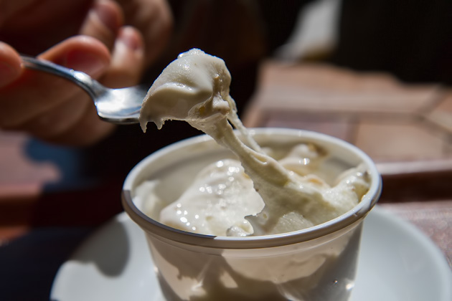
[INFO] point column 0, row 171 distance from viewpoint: 0.283m
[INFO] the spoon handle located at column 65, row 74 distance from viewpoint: 0.211m
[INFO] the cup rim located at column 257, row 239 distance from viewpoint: 0.154m
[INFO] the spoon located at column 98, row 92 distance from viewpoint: 0.210m
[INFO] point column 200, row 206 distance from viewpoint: 0.181m
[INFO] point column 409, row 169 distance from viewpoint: 0.236m
